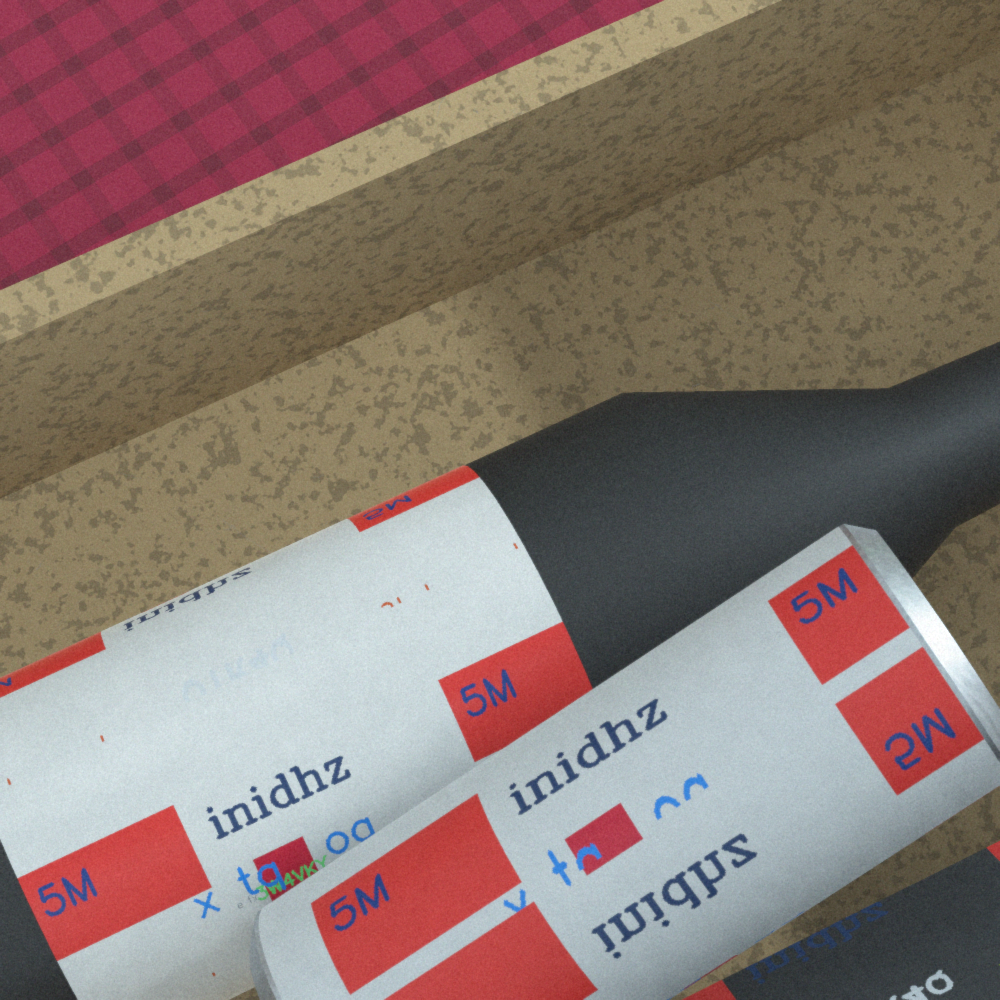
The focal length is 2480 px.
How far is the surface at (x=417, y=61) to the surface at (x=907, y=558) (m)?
0.182
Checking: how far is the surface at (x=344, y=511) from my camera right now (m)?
0.551
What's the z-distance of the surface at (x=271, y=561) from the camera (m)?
0.485
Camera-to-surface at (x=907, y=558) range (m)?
0.495
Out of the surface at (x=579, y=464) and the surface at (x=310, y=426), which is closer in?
surface at (x=579, y=464)
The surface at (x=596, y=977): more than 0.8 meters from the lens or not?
No.
